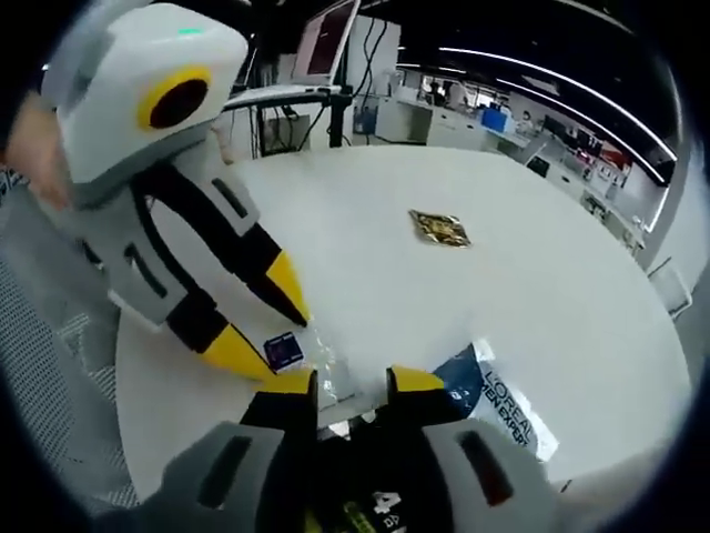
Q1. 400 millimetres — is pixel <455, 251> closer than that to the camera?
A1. Yes.

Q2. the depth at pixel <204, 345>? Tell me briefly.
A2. Roughly 84 millimetres from the viewpoint.

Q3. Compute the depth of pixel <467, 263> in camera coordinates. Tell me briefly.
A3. Depth: 214 millimetres.

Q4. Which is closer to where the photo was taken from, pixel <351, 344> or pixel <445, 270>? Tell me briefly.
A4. pixel <351, 344>

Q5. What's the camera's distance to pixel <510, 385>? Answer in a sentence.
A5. I'd say 122 millimetres.

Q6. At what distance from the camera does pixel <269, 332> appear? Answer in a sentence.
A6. Its depth is about 145 millimetres.

